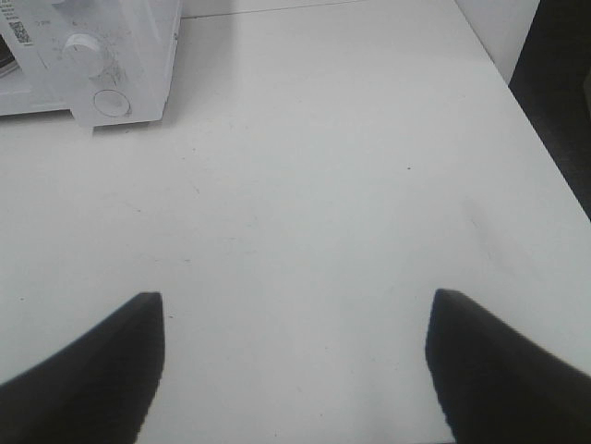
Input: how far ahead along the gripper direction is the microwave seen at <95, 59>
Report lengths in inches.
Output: 14.0 in.
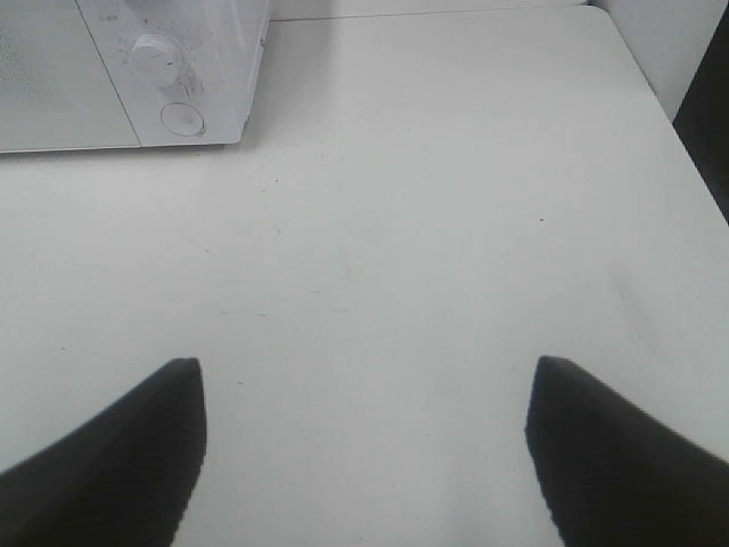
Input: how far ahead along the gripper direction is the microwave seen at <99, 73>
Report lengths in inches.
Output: 15.3 in.
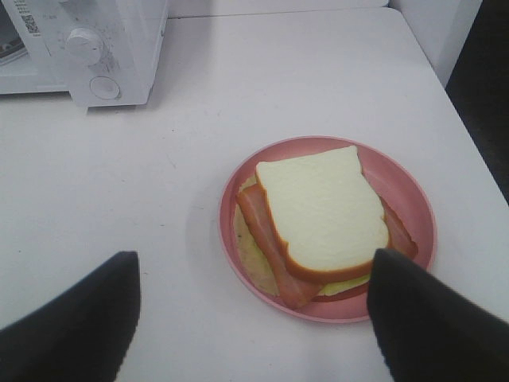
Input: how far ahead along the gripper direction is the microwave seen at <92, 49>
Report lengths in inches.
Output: 14.2 in.
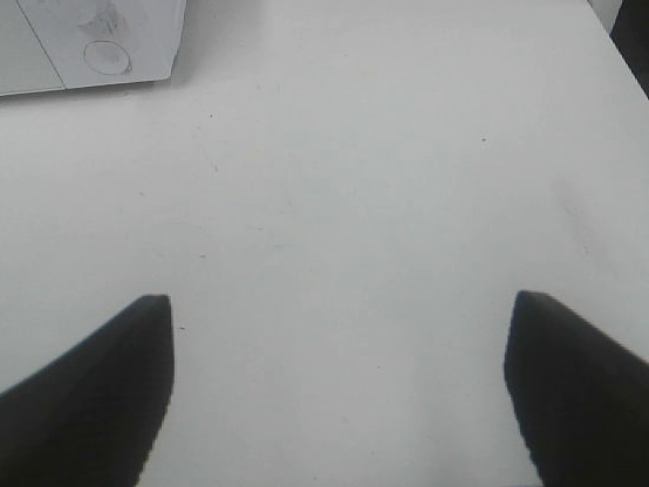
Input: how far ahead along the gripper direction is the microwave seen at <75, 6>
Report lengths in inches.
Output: 14.1 in.
